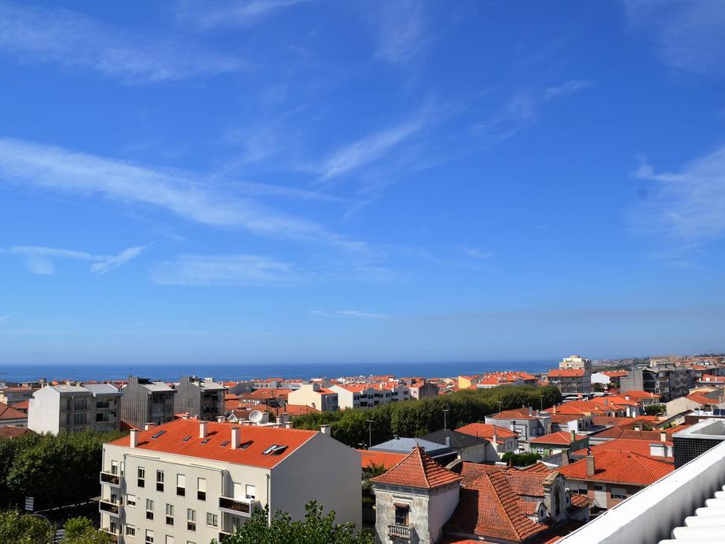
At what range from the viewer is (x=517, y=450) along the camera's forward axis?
219 feet

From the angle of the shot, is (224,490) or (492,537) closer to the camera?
(492,537)

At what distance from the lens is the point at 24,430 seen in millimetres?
66340

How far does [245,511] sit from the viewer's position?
34099 mm

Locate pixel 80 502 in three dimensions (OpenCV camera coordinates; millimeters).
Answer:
(-25081, 20454, 54333)

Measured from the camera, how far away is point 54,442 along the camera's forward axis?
174ft

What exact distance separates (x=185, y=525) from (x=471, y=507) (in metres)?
18.3

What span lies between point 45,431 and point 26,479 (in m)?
23.7

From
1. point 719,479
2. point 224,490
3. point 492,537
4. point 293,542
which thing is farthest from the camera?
point 224,490

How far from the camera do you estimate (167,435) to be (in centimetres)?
4471

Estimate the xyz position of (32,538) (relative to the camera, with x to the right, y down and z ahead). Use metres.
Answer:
(-15.11, 12.21, 27.99)

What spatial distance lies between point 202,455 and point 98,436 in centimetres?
2340

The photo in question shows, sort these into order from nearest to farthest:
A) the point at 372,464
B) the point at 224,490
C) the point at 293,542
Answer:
the point at 293,542 < the point at 224,490 < the point at 372,464

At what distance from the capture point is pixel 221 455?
125 feet

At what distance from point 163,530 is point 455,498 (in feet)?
65.7

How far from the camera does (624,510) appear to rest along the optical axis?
4.50 meters

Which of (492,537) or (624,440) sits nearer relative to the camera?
(492,537)

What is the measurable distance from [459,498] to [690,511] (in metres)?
27.2

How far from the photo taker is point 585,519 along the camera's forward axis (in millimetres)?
33706

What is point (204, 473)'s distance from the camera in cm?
3687

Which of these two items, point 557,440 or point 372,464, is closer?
point 372,464

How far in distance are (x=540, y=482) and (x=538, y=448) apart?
109 ft

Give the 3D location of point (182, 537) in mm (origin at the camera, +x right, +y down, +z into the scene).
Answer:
(-11136, 16394, 37751)
